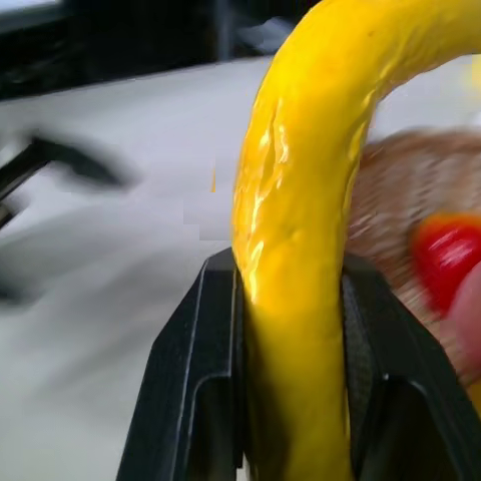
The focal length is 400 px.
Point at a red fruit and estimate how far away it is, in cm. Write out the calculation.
Pixel: (454, 250)
Endpoints: (421, 283), (477, 215)
Apparent size = √((477 - 421)² + (283 - 215)²) = 88 px
Physical size ≈ 5.4 cm
Depth = focal length × physical size / apparent size = 400 × 5.4 / 88 = 24.5 cm
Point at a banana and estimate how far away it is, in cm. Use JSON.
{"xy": [299, 250], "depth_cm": 7.1}
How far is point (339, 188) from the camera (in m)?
0.075
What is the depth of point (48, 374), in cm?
23.6
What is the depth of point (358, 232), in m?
0.264
